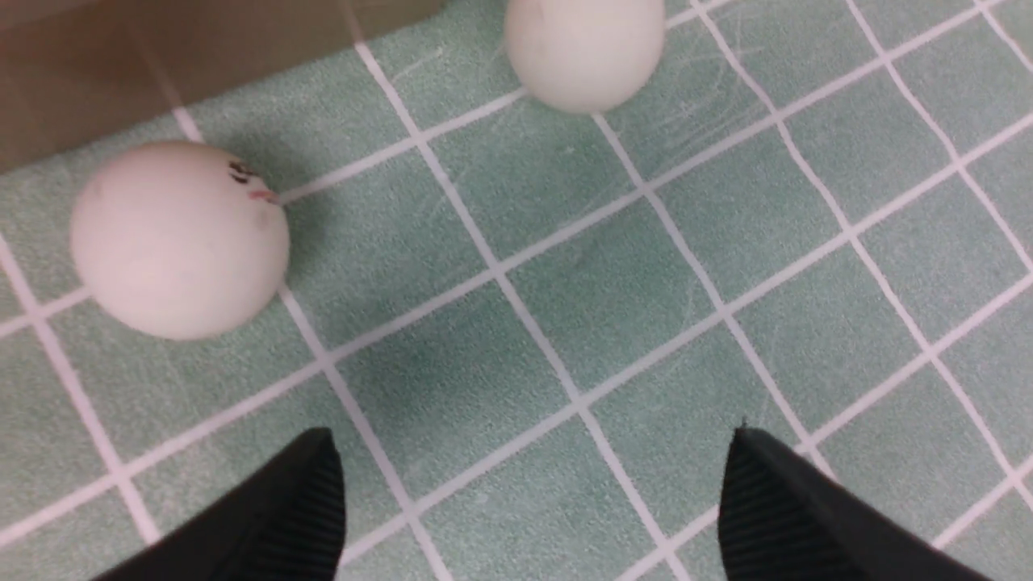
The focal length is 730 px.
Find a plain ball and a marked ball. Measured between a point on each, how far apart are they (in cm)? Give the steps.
Plain ball: pixel (586, 49), depth: about 17.1 cm
Marked ball: pixel (179, 240), depth: about 13.3 cm
Gap in the image plane: about 9.1 cm
Depth gap = 17.1 - 13.3 = 3.8 cm
Distance = sqrt(gap in the image plane^2 + depth gap^2) = sqrt(9.1^2 + 3.8^2) = 9.9 cm
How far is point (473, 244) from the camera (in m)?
0.183
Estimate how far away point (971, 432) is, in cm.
19.9
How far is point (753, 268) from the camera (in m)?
0.198
